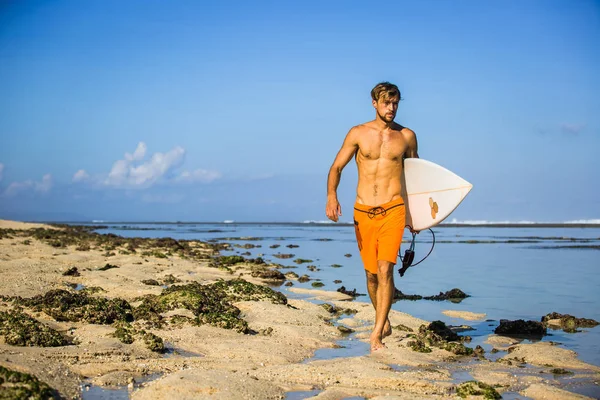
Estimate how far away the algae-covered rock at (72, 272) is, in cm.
1136.7
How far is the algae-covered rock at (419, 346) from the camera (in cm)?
667.6
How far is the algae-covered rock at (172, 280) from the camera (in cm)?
1157.0
